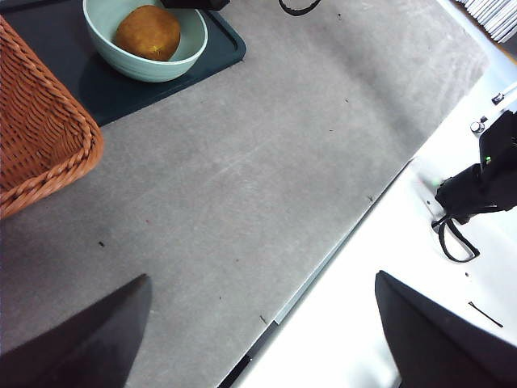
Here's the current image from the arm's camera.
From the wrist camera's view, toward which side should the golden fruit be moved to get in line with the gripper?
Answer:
Right
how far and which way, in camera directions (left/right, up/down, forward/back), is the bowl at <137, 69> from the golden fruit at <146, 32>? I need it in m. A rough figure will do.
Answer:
0.01 metres to the left, 0.04 metres down, 0.01 metres back
